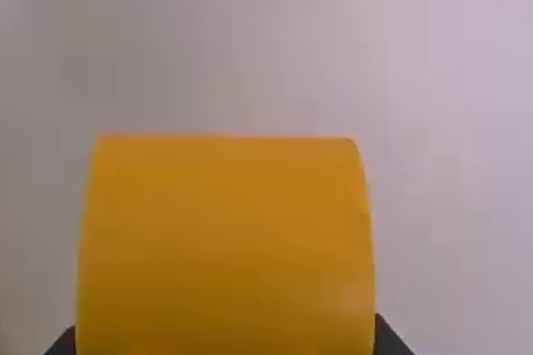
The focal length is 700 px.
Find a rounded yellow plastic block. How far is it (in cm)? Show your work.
Location: (225, 332)
Edges: (78, 332), (372, 332)
Span in the image = 372 - 78 = 294 px
True span: about 3.2 cm
Depth = focal length * true span / span in the image = 700 * 3.2 / 294 = 7.6 cm
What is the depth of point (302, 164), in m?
0.087
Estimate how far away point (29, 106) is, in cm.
15.7
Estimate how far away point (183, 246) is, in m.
0.077
